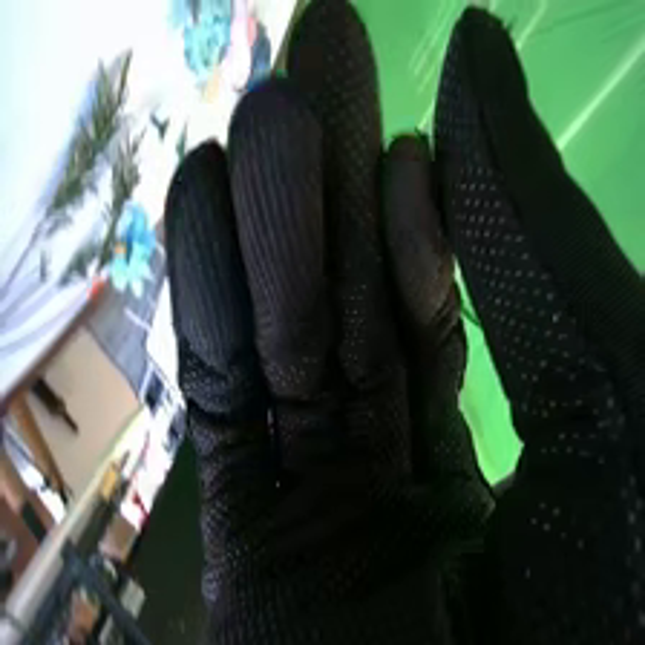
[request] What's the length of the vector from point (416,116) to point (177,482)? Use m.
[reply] 0.804
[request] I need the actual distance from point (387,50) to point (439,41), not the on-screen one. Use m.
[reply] 0.130
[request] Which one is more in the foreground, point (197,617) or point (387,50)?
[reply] point (197,617)
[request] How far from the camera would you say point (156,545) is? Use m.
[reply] 0.710
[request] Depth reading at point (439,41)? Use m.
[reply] 0.823
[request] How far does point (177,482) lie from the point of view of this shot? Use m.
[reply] 0.759
